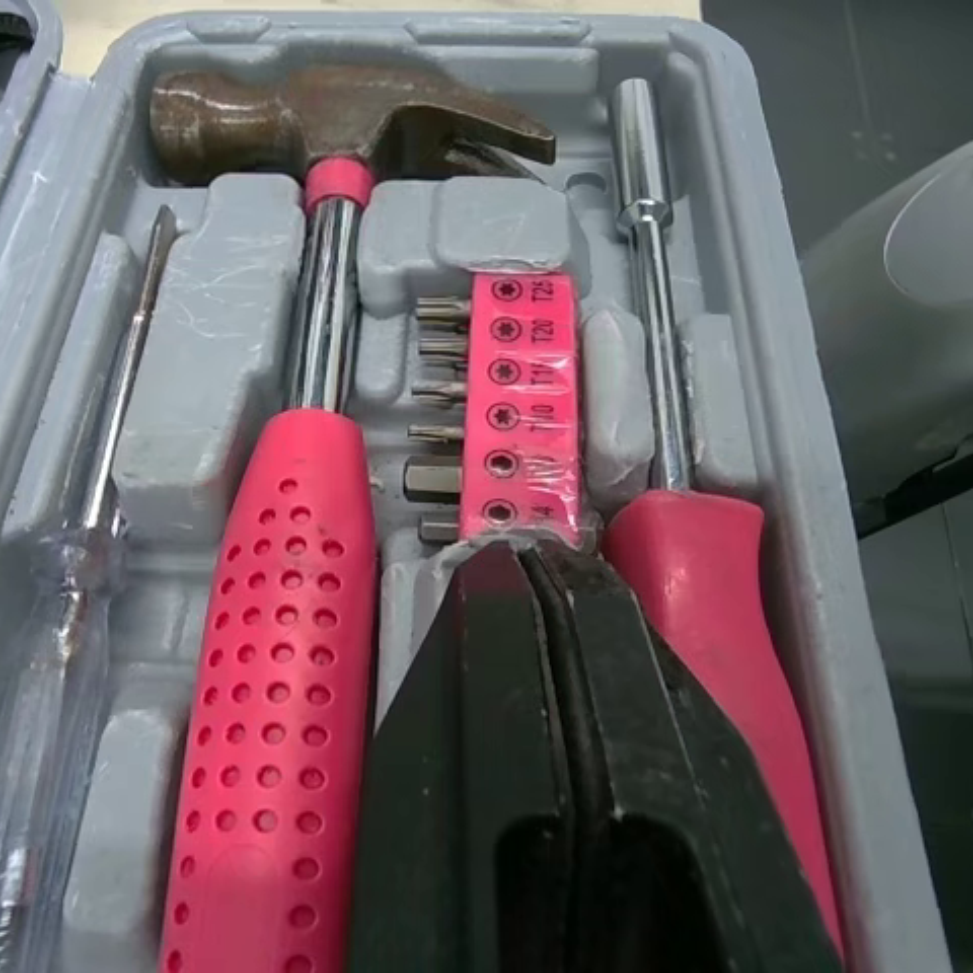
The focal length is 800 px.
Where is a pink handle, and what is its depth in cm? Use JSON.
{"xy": [260, 872], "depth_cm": 8.1}
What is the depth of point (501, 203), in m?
0.126
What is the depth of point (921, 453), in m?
0.256
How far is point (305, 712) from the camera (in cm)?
8.9
